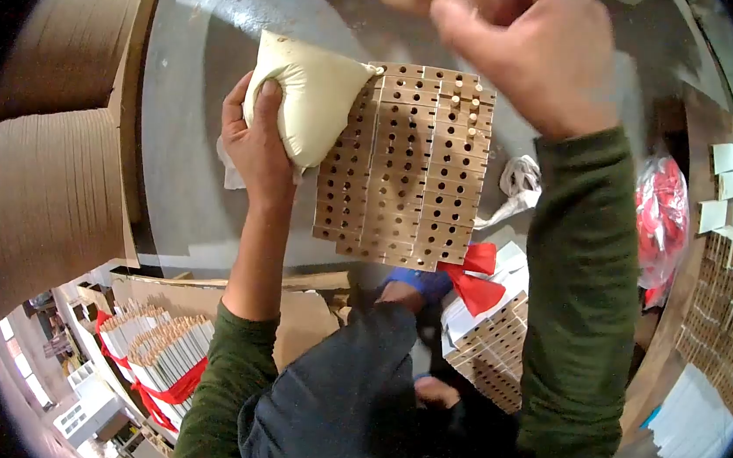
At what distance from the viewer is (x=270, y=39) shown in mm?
195

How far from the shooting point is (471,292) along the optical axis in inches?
12.78

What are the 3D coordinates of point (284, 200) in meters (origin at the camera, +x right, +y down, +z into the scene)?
(-0.081, -0.028, 0.257)

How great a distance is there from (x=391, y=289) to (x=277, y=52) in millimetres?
412

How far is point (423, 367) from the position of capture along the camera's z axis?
547 mm

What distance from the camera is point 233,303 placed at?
27.1 cm

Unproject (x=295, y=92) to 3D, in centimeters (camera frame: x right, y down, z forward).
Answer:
(-6.1, -11.4, 19.8)

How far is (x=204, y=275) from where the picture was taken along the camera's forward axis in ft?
2.113

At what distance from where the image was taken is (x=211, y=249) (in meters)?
0.630

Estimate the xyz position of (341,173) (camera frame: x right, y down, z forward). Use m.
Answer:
(-0.028, -0.062, 0.295)

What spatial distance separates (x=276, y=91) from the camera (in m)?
0.203

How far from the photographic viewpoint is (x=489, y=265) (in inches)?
12.89

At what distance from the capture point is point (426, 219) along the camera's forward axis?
0.936 ft
